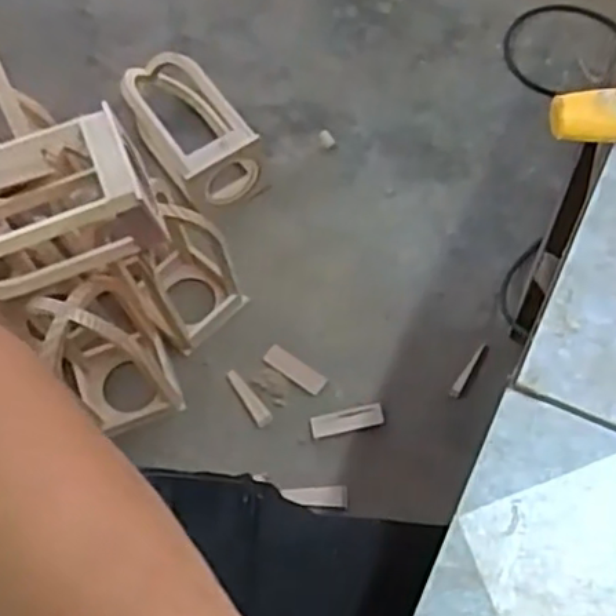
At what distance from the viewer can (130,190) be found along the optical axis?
0.923 m

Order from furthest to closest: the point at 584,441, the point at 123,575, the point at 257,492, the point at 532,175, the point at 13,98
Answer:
the point at 532,175, the point at 13,98, the point at 257,492, the point at 584,441, the point at 123,575

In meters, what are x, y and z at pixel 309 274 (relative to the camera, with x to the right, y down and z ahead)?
(0.005, -0.050, 1.260)

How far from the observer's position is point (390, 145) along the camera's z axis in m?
1.361

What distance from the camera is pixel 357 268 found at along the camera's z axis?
126.4 centimetres

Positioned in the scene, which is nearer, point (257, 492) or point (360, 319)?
point (257, 492)

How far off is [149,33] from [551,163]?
28.75 inches

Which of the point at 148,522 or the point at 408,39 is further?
the point at 408,39

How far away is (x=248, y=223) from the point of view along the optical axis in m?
1.287

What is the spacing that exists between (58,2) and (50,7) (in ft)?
0.064

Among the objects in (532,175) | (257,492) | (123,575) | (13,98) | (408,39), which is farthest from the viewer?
(408,39)

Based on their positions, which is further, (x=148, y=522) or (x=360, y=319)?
(x=360, y=319)

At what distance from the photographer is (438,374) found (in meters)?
1.173

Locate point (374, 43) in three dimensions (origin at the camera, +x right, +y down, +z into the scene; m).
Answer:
(0.118, -0.460, 1.438)

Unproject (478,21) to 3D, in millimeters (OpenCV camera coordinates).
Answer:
(303, -506, 1434)

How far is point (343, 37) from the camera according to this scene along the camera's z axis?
1.429m

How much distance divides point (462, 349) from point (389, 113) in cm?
43.2

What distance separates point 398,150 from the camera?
1.357m

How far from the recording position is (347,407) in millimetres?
1147

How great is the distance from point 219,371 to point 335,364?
16.6cm

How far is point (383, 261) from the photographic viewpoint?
4.150ft

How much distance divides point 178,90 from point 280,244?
0.316 metres

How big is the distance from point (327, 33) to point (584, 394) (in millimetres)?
1135
